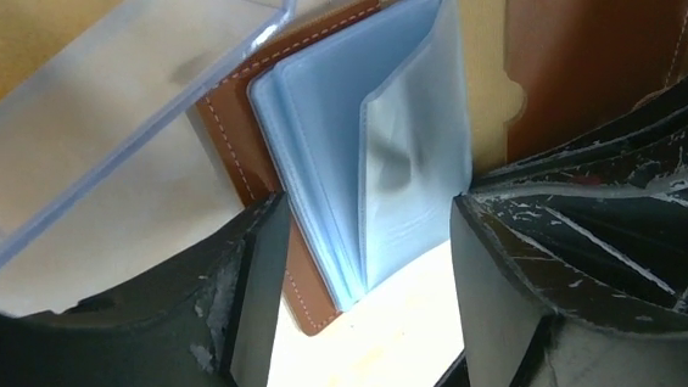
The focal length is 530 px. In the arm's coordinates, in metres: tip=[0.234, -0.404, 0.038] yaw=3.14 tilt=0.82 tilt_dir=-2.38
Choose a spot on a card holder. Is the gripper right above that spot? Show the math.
Card holder: at (358, 101)
Where the gripper would land: (342, 196)
Gap right in the picture ≈ 0.004 m
Gap up in the picture ≈ 0.029 m
Picture right, in the arm's axes = (cos(yaw), sin(yaw)) = (cos(3.14), sin(3.14)) = (-1.000, 0.002)
Picture up, in the arm's axes = (-sin(yaw), cos(yaw)) = (-0.002, -1.000)
Move = gap right · picture right + gap up · picture up = 0.004 · (-1.000, 0.002) + 0.029 · (-0.002, -1.000) = (-0.004, -0.029) m
New position = tip + move = (0.234, -0.404) + (-0.004, -0.029) = (0.230, -0.433) m
Distance to move = √((-0.004)² + (-0.029)²) = 0.029 m
Lined up (within 0.02 m)? 0.029 ≥ 0.02, so no
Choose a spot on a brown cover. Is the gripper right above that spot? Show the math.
Brown cover: at (577, 16)
Where the gripper would land: (342, 196)
Gap right in the picture ≈ 0.070 m
Gap up in the picture ≈ 0.051 m
Picture right, in the arm's axes = (cos(yaw), sin(yaw)) = (cos(3.14), sin(3.14)) = (-1.000, 0.002)
Picture up, in the arm's axes = (-sin(yaw), cos(yaw)) = (-0.002, -1.000)
Move = gap right · picture right + gap up · picture up = 0.070 · (-1.000, 0.002) + 0.051 · (-0.002, -1.000) = (-0.070, -0.051) m
New position = tip + move = (0.234, -0.404) + (-0.070, -0.051) = (0.164, -0.455) m
Distance to move = √((-0.070)² + (-0.051)²) = 0.087 m
Lined up (within 0.02 m)? 0.087 ≥ 0.02, so no
